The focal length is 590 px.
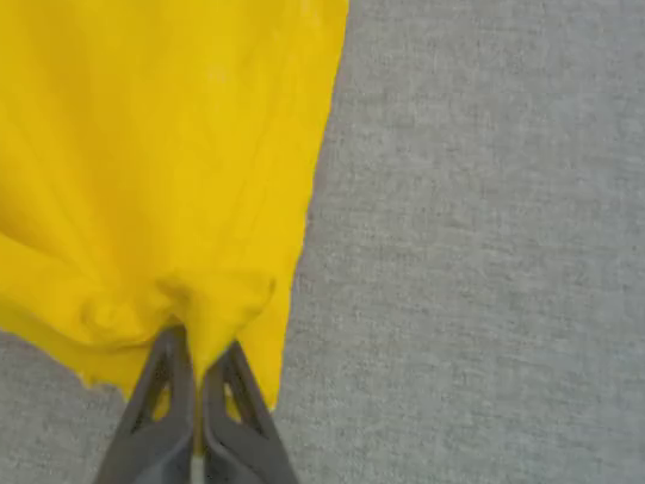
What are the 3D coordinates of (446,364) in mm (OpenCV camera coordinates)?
(29, 30, 151)

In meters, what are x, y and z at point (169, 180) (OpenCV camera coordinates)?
(-0.037, -0.015, 0.144)

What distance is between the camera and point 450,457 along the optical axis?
0.14m

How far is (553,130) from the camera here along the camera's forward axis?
18.8 cm

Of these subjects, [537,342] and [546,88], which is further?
[546,88]

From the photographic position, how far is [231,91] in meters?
0.16

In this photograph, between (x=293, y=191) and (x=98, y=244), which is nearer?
(x=98, y=244)

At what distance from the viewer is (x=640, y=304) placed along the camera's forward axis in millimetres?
166

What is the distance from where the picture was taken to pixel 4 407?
0.13m

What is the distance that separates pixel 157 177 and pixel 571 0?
150mm

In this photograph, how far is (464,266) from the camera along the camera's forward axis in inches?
6.43

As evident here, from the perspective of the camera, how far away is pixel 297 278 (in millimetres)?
156

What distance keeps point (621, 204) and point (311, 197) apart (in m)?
0.08

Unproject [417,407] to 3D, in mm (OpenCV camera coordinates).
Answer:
(22, 39, 145)

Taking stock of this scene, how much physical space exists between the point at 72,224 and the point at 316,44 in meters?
0.09

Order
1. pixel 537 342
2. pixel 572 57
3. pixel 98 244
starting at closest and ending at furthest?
1. pixel 98 244
2. pixel 537 342
3. pixel 572 57

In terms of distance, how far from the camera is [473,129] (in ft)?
0.60

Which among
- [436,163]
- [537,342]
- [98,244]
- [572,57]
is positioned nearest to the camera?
[98,244]

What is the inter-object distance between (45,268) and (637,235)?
0.15 meters

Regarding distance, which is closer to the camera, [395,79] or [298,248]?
[298,248]

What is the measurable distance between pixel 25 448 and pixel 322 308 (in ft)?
0.27

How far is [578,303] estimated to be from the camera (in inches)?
6.43

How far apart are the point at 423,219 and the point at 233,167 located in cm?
5.3
